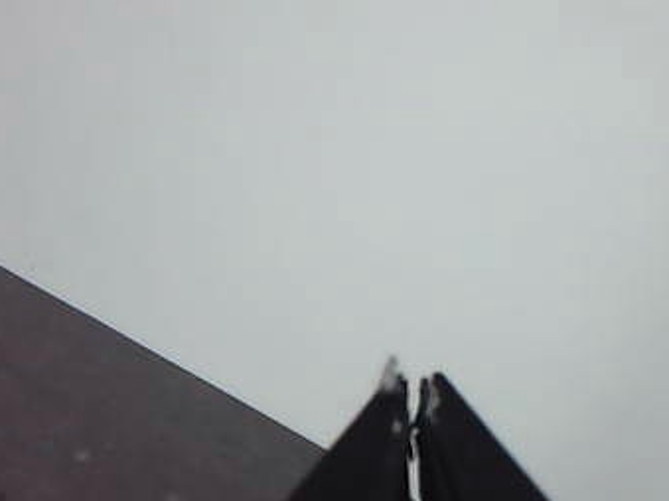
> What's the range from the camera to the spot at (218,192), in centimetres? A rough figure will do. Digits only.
75
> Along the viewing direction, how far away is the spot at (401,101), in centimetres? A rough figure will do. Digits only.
74
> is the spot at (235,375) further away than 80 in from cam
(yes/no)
No.
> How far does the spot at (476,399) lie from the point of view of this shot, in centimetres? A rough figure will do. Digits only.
80
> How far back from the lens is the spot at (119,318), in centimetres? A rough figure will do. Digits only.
77
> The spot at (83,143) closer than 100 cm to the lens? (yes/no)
Yes.
